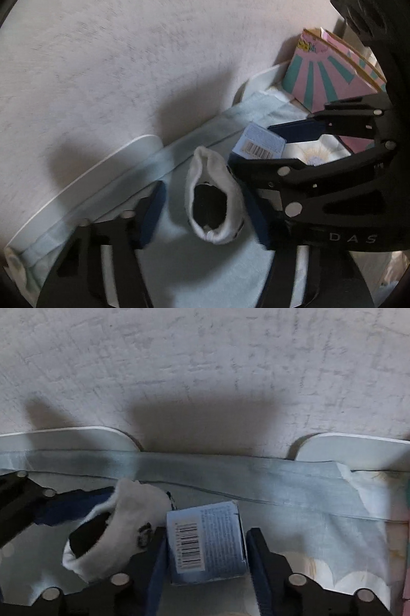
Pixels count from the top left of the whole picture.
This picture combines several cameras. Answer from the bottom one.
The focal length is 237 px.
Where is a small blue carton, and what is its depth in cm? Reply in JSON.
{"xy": [206, 543], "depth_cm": 10.8}
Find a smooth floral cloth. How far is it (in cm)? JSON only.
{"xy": [321, 551], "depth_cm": 12.7}
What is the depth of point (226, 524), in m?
0.11
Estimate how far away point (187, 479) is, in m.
0.16
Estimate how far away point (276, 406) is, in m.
0.13
